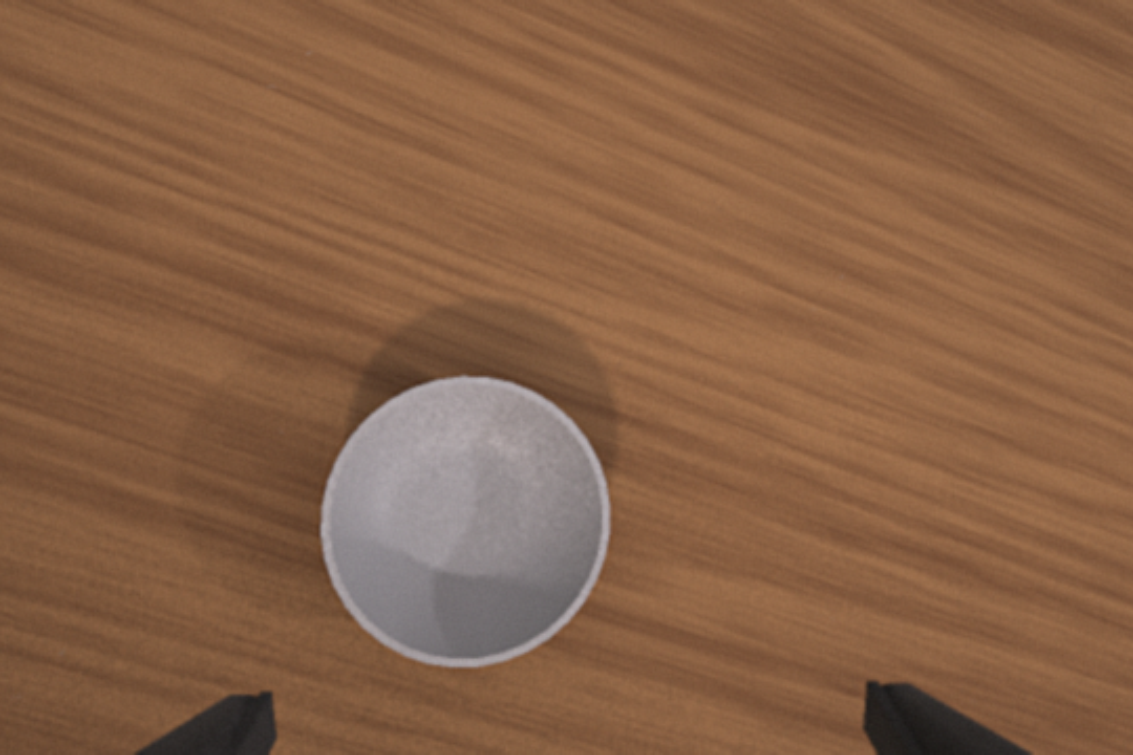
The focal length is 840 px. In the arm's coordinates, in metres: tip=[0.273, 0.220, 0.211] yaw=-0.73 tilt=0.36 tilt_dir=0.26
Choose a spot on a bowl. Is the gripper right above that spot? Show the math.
Bowl: pixel (464, 521)
Spot straight below the gripper: (448, 519)
Offset right in the image ≈ 0.007 m
Offset up in the image ≈ 0.000 m
Image right, in the arm's axes = (cos(yaw), sin(yaw)) = (cos(-0.73), sin(-0.73)) = (0.745, -0.667)
Image up, in the arm's axes = (-sin(yaw), cos(yaw)) = (0.667, 0.745)
Move = offset right × image right + offset up × image up = 0.007 × (0.745, -0.667) + 0.000 × (0.667, 0.745) = (0.005, -0.005) m
Goal = tip + move = (0.273, 0.220) + (0.005, -0.005) = (0.278, 0.215) m
Distance to move = √(0.005² + (-0.005)²) = 0.007 m
Lined up (within 0.02 m)? 0.007 < 0.02, so yes
